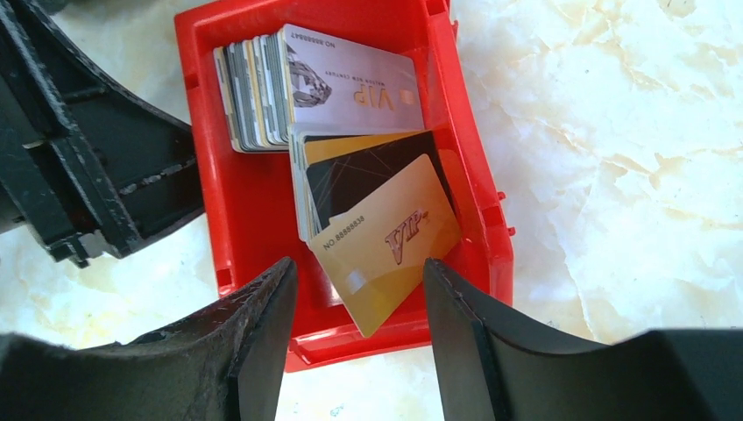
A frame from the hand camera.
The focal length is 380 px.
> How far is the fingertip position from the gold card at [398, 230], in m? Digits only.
0.039
